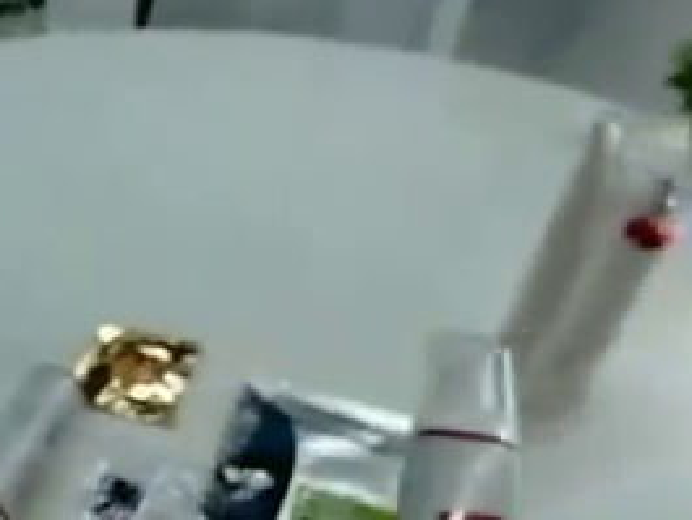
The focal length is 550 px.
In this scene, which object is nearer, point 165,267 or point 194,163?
point 165,267

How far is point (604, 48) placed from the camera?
2.536 meters

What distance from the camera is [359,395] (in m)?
0.305

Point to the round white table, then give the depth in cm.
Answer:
(272,176), 51.7 cm

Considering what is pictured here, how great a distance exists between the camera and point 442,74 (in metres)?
1.072

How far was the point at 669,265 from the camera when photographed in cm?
55.9

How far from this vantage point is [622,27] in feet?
7.918

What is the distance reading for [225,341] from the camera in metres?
0.322

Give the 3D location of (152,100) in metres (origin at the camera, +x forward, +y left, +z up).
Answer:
(0.641, 0.241, 0.201)

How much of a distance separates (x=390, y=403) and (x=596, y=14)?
2.934m

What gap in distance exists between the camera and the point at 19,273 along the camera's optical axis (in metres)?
0.337

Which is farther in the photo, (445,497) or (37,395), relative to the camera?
(37,395)

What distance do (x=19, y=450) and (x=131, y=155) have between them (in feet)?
1.175

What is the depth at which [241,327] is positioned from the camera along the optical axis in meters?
0.335

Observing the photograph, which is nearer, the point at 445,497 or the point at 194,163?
the point at 445,497

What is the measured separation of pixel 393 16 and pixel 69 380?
191.6cm

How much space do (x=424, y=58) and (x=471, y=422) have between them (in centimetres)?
114.8

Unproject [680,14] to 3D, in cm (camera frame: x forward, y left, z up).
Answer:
(211.7, -151.2, 125.1)
